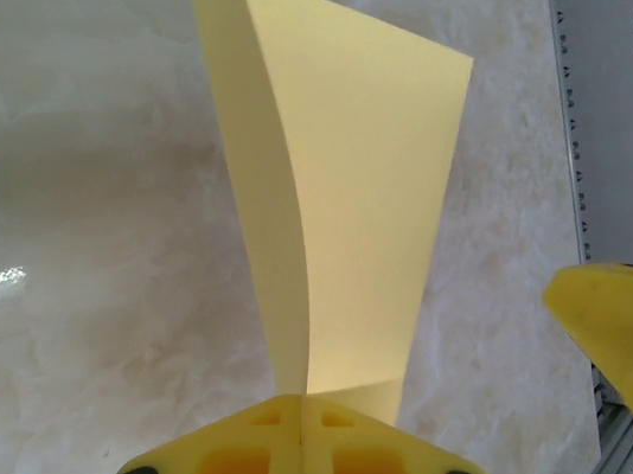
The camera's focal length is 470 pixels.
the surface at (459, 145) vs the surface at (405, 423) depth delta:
4.7 centimeters
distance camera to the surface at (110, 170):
17.0 centimeters
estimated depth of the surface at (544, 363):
40.6 centimeters
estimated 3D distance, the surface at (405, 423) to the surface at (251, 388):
11.8 centimeters
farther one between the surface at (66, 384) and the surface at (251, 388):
The surface at (251, 388)
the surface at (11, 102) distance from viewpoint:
14.9 centimeters
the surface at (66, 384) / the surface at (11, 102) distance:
9.7 centimeters
